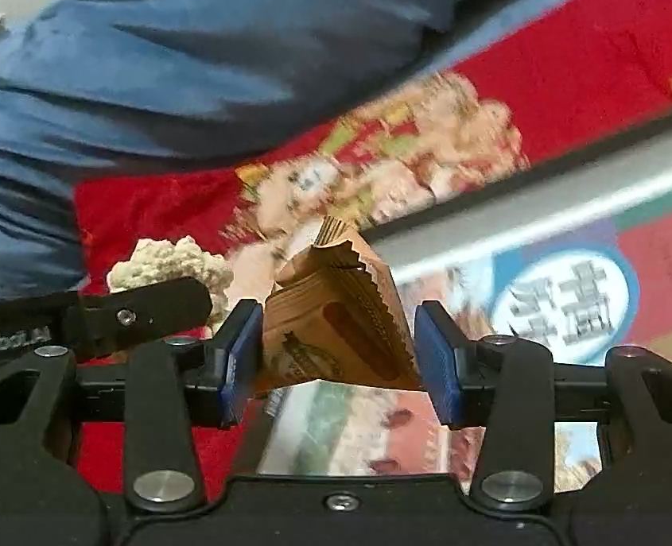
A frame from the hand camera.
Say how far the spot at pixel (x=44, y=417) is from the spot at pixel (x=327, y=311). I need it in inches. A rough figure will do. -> 3 inches
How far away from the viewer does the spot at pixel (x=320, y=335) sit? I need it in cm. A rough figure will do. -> 13 centimeters
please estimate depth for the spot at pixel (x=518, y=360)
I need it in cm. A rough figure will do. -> 9 centimeters
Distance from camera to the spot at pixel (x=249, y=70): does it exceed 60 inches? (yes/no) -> no
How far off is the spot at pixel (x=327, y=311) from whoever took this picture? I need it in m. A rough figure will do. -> 0.13 meters
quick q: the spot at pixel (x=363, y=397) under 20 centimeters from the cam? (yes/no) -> no
